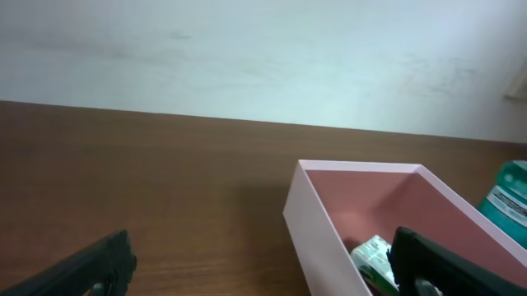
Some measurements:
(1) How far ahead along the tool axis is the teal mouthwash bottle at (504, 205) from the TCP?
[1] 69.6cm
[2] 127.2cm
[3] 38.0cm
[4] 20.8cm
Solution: 4
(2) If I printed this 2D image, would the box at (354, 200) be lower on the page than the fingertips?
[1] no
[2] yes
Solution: 1
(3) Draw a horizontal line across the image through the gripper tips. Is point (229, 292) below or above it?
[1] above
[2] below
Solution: 2
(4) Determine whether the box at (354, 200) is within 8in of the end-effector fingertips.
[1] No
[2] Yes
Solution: 1
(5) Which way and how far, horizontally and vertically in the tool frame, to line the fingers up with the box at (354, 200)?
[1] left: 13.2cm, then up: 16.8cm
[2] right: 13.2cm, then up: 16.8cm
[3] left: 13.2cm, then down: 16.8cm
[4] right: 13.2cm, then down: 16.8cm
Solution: 4
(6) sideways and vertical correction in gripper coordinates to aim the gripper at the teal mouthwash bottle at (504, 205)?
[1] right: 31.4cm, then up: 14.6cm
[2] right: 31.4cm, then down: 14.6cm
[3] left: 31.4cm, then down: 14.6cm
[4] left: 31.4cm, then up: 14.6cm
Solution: 2
